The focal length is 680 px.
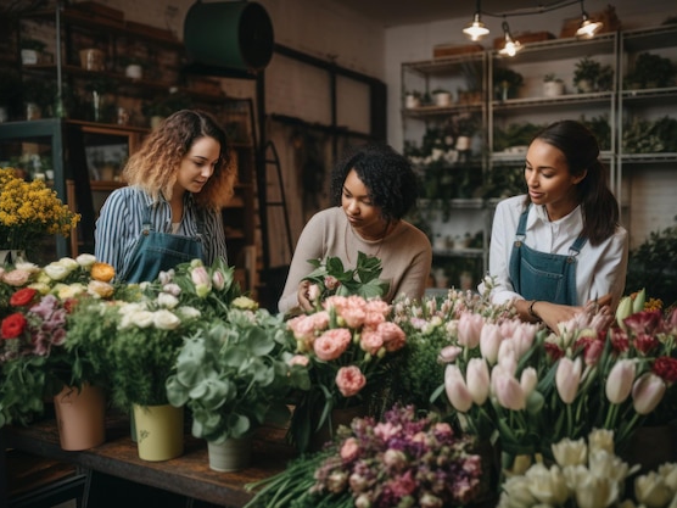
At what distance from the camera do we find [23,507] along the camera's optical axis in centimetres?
174

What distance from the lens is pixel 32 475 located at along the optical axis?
1834 millimetres

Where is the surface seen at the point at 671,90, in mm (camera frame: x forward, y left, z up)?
(5847, -2853, 1398)

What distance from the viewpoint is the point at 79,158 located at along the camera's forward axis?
4.08 metres

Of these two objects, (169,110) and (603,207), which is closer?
(603,207)

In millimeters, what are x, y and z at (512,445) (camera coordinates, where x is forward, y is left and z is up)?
(1202, -306, -337)

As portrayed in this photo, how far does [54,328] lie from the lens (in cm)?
144

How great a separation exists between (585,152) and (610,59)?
203 inches

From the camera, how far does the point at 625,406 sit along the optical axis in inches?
49.6

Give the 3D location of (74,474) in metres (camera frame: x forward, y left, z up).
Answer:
(1.95, 0.76, -0.63)

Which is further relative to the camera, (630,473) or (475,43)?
(475,43)

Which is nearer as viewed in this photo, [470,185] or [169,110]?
[169,110]

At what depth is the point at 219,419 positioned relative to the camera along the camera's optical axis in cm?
130

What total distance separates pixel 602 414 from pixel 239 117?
4.91 m

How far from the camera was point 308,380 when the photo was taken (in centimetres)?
130

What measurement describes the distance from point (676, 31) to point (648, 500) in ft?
19.1

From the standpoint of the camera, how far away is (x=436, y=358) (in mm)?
1376

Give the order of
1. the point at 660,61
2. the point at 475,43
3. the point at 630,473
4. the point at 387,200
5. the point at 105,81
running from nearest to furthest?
1. the point at 630,473
2. the point at 387,200
3. the point at 105,81
4. the point at 660,61
5. the point at 475,43

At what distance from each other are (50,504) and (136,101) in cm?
388

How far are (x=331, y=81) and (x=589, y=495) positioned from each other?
676 cm

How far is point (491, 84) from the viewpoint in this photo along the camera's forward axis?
670 centimetres

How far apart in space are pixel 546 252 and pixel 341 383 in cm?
132

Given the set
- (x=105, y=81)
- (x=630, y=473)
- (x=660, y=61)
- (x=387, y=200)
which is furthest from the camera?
(x=660, y=61)
